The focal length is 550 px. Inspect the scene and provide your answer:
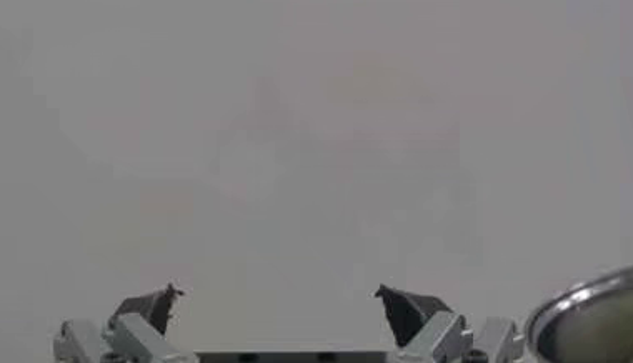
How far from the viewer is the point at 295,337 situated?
2.066ft

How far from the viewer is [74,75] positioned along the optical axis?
595mm

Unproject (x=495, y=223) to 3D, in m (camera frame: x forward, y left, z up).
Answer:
(0.646, -0.198, -0.047)

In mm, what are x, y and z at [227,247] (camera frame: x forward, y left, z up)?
(618, 103, -74)

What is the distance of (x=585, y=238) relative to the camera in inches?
25.80

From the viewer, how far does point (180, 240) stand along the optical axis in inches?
24.11

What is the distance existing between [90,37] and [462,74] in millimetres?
422

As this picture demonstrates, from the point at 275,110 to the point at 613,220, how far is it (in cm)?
39.9

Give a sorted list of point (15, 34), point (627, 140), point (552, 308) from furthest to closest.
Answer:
point (627, 140) → point (15, 34) → point (552, 308)

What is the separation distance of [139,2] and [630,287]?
551mm

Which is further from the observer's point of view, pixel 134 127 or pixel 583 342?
pixel 134 127

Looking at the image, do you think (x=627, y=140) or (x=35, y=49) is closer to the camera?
(x=35, y=49)

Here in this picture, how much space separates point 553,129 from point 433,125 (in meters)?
0.134

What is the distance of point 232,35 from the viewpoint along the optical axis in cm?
61.0

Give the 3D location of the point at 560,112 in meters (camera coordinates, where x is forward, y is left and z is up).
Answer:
(0.647, -0.269, 0.078)

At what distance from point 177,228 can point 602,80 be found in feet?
1.655

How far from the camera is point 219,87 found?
0.611m

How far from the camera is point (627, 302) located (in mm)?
472

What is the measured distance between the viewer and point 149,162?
606 millimetres

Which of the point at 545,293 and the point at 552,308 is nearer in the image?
the point at 552,308

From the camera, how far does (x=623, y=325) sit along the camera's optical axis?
18.43 inches

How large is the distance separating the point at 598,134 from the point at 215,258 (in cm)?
45.2

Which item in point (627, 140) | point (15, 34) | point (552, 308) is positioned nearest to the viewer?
point (552, 308)
